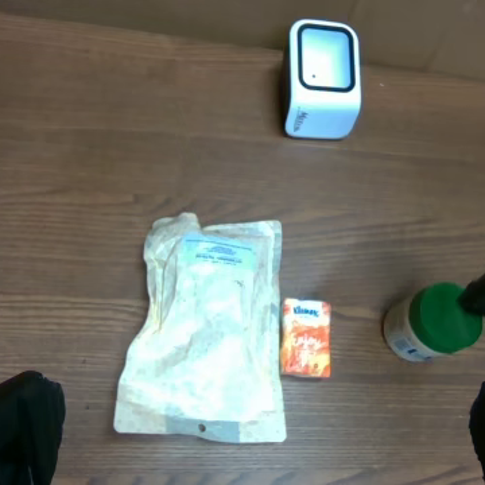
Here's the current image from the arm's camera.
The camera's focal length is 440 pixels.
From the end effector fingertips to the pale pouch at pixel [200, 388] it is 32.9 centimetres.
